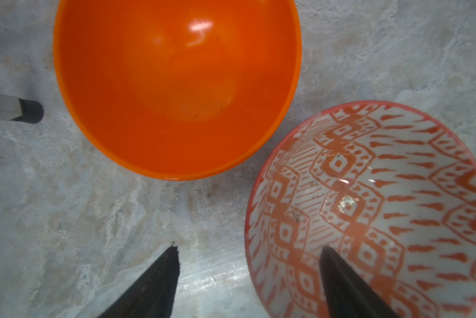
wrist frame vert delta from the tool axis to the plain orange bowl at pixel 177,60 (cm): up by 8.2
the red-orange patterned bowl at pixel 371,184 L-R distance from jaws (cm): right by 8.2
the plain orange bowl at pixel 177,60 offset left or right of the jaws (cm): left by 4.8
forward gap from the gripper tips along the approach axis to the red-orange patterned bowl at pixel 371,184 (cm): 4.6
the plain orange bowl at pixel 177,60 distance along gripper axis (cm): 6.5
